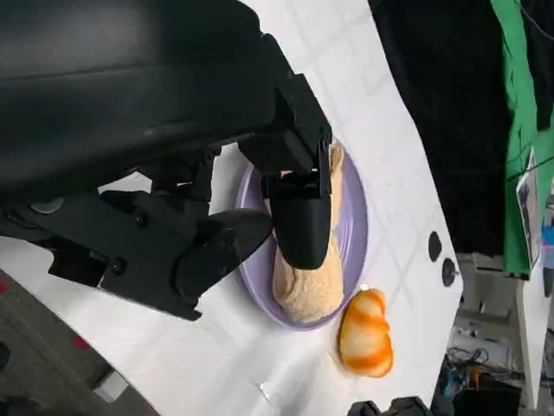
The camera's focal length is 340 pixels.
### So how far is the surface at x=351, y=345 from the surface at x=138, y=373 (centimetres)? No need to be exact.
~24 cm

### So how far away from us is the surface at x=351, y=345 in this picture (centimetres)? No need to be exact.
~38 cm

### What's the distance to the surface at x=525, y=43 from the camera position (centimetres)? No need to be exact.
~81 cm

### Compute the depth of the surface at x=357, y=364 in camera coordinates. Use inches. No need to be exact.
~15 in

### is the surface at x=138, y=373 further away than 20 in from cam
no

